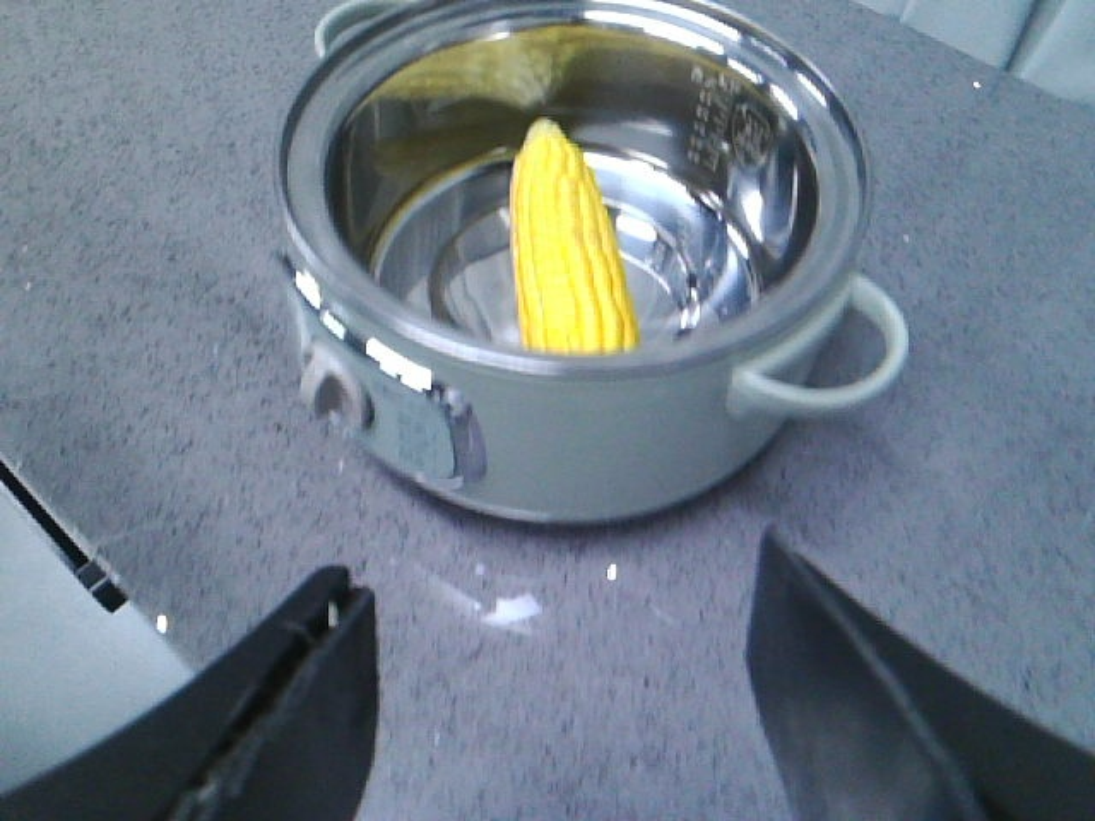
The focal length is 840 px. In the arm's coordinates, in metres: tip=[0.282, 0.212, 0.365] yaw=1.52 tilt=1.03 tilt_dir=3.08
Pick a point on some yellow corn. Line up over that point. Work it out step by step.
Yellow corn: at (565, 240)
Spot straight below the gripper: below the image
Offset right in the image ≈ 0.009 m
Offset up in the image ≈ 0.236 m
Image right, in the arm's axes = (cos(yaw), sin(yaw)) = (cos(1.52), sin(1.52)) = (0.051, 0.999)
Image up, in the arm's axes = (-sin(yaw), cos(yaw)) = (-0.999, 0.051)
Move = offset right · image right + offset up · image up = 0.009 · (0.051, 0.999) + 0.236 · (-0.999, 0.051) = (-0.235, 0.021) m
Goal = tip + move = (0.282, 0.212) + (-0.235, 0.021) = (0.047, 0.233) m
Distance to move = √((-0.235)² + 0.021²) = 0.236 m
Lined up already (within 0.02 m)? 0.236 ≥ 0.02, so no
